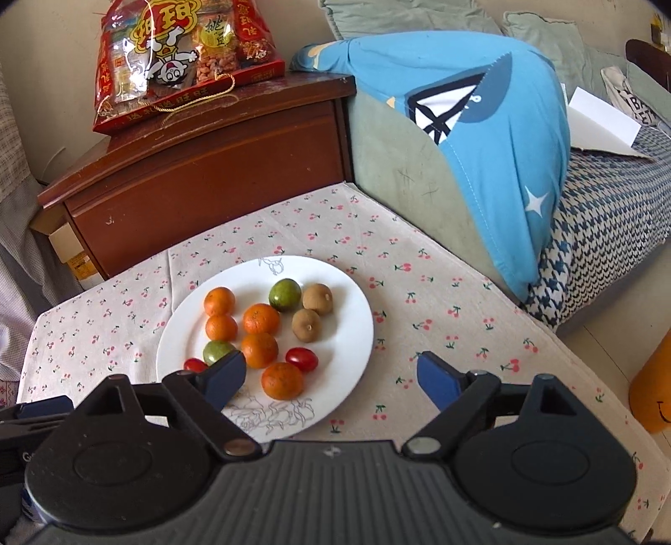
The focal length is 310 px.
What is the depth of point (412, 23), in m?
0.491
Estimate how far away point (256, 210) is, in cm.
45.7
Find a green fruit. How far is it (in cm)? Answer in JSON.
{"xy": [210, 351], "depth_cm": 24.3}
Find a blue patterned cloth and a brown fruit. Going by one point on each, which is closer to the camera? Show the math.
Blue patterned cloth: pixel (597, 227), depth ≈ 29.9 cm
Brown fruit: pixel (306, 322), depth ≈ 25.4 cm
Depths: 25.4 < 29.9
Closer to the camera: brown fruit
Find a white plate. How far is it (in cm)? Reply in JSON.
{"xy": [343, 349], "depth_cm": 25.0}
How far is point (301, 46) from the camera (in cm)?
60.6
